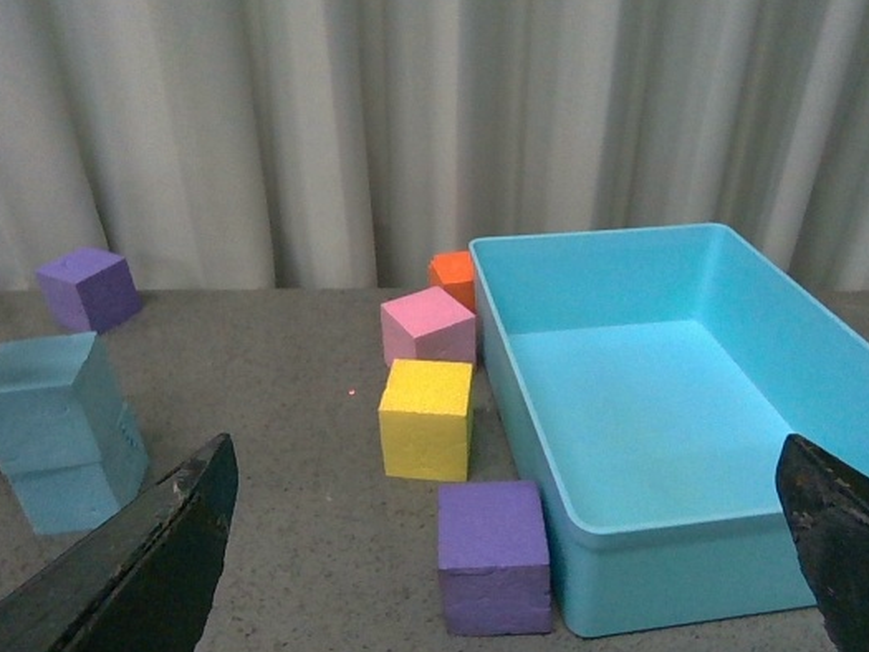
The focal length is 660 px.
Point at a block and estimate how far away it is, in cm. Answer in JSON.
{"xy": [492, 527], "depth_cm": 36.0}
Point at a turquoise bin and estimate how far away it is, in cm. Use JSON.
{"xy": [657, 358], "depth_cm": 58.9}
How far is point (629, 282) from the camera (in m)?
0.617
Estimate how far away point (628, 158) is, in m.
0.689
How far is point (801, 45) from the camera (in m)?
0.609
